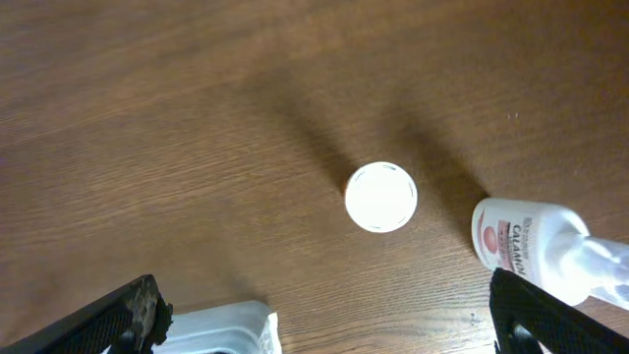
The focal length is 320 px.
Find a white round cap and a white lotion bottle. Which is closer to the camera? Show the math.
White round cap: pixel (381, 197), depth ≈ 15.5 cm
White lotion bottle: pixel (516, 241), depth ≈ 21.2 cm
Compare the depths: 15.5 < 21.2
Closer to the camera: white round cap
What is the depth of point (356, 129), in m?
0.292
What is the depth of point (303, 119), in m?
0.295
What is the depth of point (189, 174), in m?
0.301
